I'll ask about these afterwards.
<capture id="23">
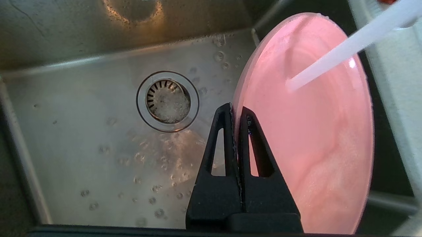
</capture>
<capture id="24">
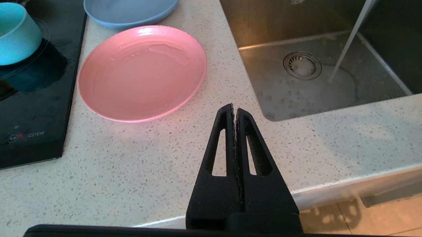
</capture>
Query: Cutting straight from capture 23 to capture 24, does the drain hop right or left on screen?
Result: Right.
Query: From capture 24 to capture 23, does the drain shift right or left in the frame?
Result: Left.
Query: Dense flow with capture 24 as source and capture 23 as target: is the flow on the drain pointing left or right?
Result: Left.
